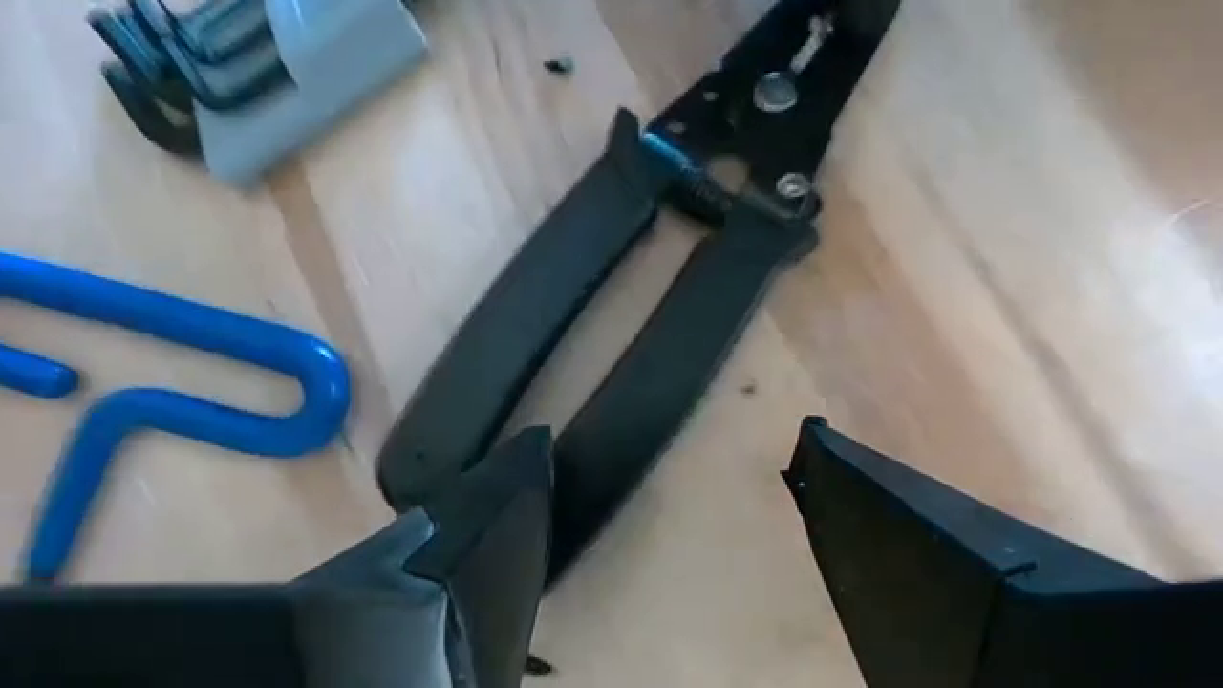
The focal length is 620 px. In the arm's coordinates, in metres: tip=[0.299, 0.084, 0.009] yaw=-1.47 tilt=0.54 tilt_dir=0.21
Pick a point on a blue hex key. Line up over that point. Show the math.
Blue hex key: pixel (178, 411)
Where the gripper would land: (679, 451)
Gap right in the image ≈ -0.107 m
Gap up in the image ≈ 0.008 m
Image right, in the arm's axes = (cos(yaw), sin(yaw)) = (cos(-1.47), sin(-1.47)) = (0.101, -0.995)
Image up, in the arm's axes = (-sin(yaw), cos(yaw)) = (0.995, 0.101)
Move = gap right × image right + gap up × image up = -0.107 × (0.101, -0.995) + 0.008 × (0.995, 0.101) = (-0.003, 0.107) m
Goal = tip + move = (0.299, 0.084) + (-0.003, 0.107) = (0.296, 0.191) m
Distance to move = √((-0.003)² + 0.107²) = 0.107 m
Lined up before the move (within 0.02 m)? 0.107 ≥ 0.02, so no
